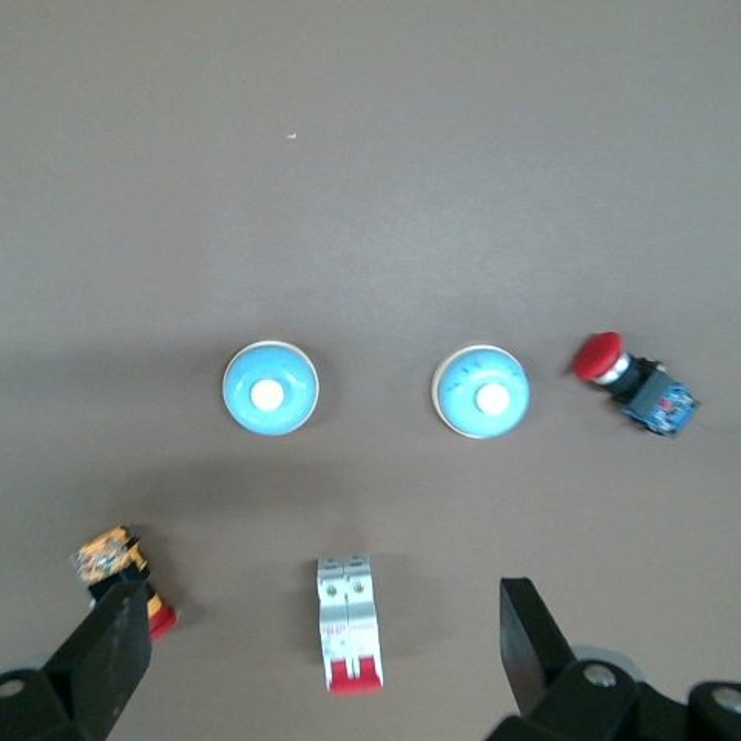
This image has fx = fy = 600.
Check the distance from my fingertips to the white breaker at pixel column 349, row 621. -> Looks like 0.224 meters.
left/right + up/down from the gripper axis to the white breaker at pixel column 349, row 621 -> Shift 0.004 meters to the right and 0.116 meters down.
